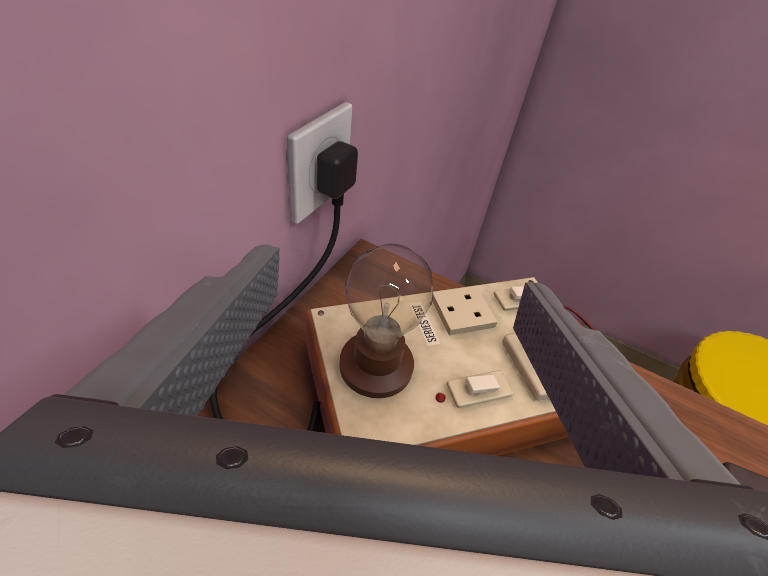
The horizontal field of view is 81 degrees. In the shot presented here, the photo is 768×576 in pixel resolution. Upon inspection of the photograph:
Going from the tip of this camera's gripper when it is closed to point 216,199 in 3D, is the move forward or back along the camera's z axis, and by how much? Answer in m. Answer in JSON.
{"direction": "forward", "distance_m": 0.101}

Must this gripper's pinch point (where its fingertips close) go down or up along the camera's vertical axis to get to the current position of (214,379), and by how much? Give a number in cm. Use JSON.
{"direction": "down", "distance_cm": 2.7}

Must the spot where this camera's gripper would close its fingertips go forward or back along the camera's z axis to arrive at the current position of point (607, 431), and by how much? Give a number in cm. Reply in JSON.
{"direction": "back", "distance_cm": 8.7}

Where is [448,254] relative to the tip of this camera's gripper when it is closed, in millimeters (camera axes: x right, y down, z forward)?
(156, -85, 935)

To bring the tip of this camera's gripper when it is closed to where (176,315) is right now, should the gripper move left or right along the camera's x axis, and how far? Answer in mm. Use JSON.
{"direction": "left", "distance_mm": 67}

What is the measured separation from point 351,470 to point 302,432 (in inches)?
0.45

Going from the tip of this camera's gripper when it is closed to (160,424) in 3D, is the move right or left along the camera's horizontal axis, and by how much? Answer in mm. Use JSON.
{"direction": "left", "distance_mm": 44}

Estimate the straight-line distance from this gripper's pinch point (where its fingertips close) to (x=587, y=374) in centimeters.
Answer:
9.4

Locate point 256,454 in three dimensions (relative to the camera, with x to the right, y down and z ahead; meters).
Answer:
(-0.020, 0.026, 0.071)

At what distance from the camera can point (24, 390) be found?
242 millimetres

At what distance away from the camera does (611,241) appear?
1244mm

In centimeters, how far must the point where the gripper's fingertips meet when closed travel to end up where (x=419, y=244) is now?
64.5

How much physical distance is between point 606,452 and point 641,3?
111.2 centimetres

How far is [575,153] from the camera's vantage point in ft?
3.786

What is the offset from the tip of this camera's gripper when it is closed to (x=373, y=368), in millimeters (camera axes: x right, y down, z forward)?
(-15, 60, 131)

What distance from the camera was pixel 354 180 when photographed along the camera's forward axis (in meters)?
0.408

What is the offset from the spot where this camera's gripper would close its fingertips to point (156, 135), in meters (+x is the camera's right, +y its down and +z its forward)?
(-0.131, -0.083, 0.038)

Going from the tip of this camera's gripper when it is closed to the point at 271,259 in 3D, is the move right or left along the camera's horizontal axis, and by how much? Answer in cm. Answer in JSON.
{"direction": "left", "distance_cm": 5.4}

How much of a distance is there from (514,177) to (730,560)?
1299mm

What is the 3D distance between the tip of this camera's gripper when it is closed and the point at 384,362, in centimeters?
13.6
